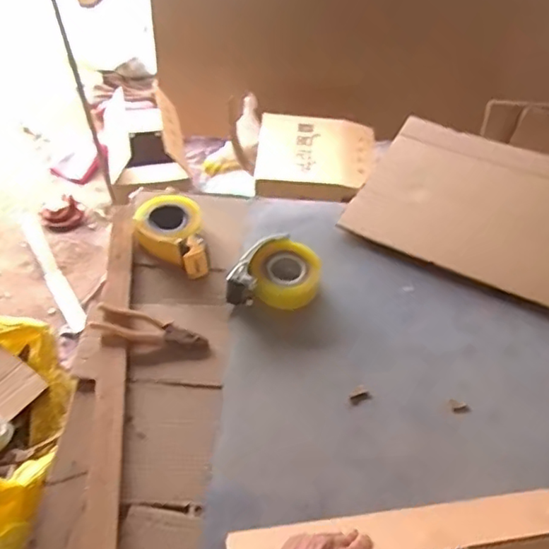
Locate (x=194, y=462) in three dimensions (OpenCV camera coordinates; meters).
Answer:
(-0.119, 0.282, 0.823)

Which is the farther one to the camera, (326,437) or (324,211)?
(324,211)

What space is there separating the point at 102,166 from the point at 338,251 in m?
1.34

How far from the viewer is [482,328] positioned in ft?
3.32

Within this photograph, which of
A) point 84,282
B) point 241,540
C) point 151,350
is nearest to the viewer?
point 241,540

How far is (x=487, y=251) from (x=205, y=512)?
716 mm

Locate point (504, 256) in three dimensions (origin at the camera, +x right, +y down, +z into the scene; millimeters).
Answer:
(452, -32, 1082)

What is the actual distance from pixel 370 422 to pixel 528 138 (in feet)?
4.14

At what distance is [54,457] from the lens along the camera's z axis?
2.764ft

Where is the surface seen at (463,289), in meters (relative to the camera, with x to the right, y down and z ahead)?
(0.361, 0.031, 1.054)

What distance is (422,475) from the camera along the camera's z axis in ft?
2.64

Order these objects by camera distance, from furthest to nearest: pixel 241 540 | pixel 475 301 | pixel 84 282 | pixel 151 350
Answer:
1. pixel 84 282
2. pixel 475 301
3. pixel 151 350
4. pixel 241 540

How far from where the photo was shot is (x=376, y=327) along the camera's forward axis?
1028 millimetres

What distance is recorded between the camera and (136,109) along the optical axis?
210.0cm

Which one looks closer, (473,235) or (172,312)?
(172,312)

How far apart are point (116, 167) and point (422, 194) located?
1323 millimetres

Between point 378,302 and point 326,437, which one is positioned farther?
point 378,302

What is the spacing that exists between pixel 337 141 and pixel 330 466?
143.3 centimetres

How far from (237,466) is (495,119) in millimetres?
1441

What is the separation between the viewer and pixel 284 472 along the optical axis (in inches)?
32.44

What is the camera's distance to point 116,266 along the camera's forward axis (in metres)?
1.07

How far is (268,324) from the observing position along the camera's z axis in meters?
1.00

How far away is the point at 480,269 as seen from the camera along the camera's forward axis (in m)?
1.06
